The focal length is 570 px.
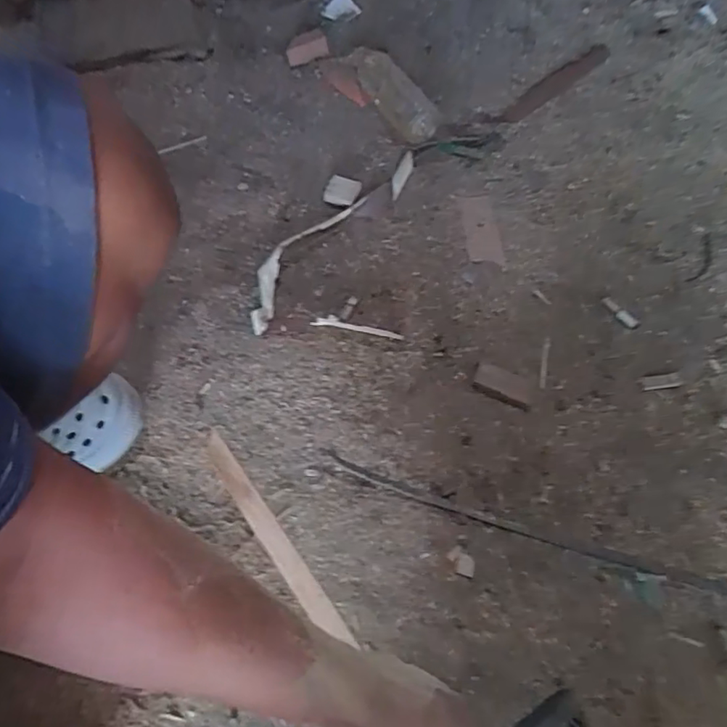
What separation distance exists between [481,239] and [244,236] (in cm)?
31.6

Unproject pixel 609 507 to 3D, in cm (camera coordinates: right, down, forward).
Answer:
(25.8, 15.1, 59.9)

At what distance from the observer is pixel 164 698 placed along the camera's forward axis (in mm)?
518

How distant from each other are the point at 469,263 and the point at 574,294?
137 mm

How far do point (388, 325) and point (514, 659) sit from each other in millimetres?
378

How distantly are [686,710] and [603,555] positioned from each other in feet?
0.465

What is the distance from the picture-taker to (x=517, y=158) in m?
0.814

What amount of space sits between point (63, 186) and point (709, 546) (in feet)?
2.086

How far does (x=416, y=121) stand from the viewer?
2.618 feet

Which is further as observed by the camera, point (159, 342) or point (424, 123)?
point (424, 123)

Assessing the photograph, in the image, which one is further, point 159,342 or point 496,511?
point 159,342

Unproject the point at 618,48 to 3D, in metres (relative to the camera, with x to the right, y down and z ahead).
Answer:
(0.400, -0.493, 0.895)

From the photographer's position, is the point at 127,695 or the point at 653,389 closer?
the point at 127,695

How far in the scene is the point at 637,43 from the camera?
2.956 ft

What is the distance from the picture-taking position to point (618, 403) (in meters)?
0.658

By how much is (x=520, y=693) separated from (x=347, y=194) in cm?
61.7

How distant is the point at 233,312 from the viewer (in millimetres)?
696

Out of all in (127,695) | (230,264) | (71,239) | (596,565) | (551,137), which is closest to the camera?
(71,239)

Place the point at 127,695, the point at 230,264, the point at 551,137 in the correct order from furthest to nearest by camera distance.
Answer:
1. the point at 551,137
2. the point at 230,264
3. the point at 127,695

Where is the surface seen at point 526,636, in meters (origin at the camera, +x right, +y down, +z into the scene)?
(0.155, 0.260, 0.544)

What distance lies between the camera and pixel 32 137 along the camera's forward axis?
0.803ft

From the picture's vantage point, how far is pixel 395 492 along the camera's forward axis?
2.016 feet

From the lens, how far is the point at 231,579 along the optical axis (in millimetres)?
333
